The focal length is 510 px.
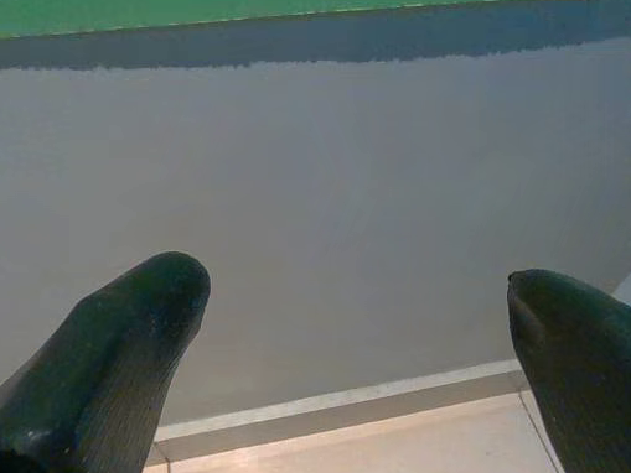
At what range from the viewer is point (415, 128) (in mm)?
322

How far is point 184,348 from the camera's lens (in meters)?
0.10

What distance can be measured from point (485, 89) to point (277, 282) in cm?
22.7

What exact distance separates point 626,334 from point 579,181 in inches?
14.98

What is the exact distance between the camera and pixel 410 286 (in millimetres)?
490

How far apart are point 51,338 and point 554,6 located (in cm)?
29.5

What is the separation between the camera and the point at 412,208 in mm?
390

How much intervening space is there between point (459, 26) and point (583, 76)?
0.10 metres

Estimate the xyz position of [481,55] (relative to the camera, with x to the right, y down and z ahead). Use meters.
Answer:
(0.094, -0.103, 0.287)

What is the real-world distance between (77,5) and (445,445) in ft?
2.38

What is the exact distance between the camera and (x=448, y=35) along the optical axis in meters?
0.27

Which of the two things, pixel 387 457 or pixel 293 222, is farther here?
pixel 387 457

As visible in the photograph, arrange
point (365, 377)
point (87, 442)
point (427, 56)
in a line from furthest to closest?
point (365, 377)
point (427, 56)
point (87, 442)

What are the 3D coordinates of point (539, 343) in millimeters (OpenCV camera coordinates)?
(40, 19, 90)

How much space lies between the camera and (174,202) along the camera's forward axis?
0.33 meters

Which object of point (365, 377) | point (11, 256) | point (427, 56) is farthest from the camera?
point (365, 377)

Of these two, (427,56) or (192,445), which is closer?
(427,56)

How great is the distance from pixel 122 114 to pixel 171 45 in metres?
0.05

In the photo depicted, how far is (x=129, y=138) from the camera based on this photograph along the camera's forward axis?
0.28m

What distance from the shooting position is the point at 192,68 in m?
0.26

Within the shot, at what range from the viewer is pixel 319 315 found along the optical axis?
1.638 feet

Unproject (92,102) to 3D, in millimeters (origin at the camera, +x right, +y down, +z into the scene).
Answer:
(-115, -69, 259)

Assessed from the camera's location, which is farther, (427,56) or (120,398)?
(427,56)
